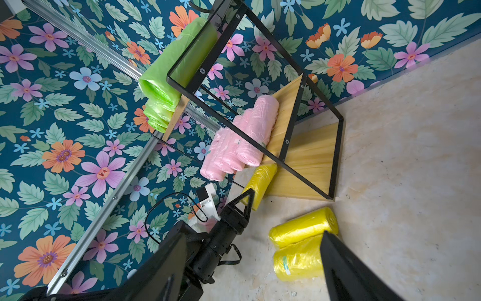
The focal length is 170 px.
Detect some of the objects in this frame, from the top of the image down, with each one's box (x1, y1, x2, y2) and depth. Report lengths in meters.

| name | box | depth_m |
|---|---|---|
| green plastic roll | [139, 17, 217, 112] | 0.212 |
| pink plastic roll | [236, 95, 279, 167] | 0.324 |
| pink plastic roll | [223, 108, 253, 171] | 0.341 |
| pink plastic roll | [212, 115, 243, 174] | 0.369 |

